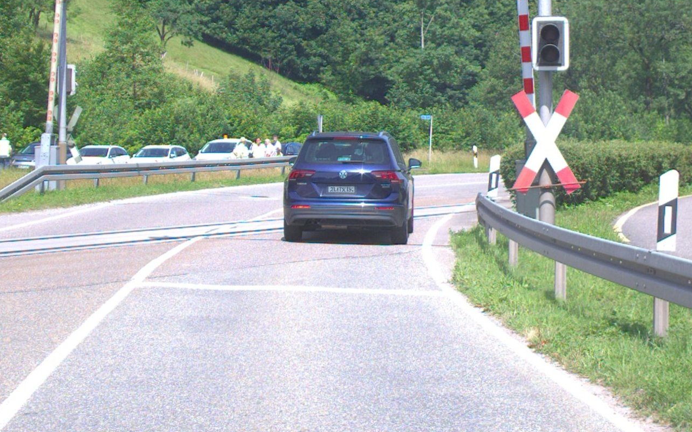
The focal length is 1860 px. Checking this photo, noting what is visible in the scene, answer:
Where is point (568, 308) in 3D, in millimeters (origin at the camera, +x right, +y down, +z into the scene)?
(1914, 794, 16075)

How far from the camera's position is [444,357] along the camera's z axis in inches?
528

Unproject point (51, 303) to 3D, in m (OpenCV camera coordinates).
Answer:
(-2.67, 0.79, 16.80)

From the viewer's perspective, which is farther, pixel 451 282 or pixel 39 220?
pixel 39 220

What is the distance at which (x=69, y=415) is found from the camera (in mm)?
10226

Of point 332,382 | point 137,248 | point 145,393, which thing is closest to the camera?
point 145,393

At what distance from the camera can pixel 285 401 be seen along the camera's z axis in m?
10.8

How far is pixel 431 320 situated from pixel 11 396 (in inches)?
236

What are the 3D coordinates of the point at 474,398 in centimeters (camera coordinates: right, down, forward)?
(78, 110, 1129)

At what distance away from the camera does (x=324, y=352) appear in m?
13.5

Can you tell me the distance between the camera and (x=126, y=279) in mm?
19606

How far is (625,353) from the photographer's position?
41.3 ft

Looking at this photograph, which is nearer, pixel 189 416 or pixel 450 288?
pixel 189 416

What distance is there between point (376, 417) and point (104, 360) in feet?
9.31

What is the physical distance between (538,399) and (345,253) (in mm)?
13505

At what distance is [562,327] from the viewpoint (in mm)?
14764

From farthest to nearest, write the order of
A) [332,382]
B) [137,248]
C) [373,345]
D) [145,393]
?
[137,248] > [373,345] > [332,382] > [145,393]

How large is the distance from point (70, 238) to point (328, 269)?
6198 mm

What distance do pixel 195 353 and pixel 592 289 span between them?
528cm

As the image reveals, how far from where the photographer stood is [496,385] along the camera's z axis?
11948mm

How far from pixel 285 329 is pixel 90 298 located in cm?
316

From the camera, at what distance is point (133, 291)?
18.3 meters

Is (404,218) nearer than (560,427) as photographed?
No
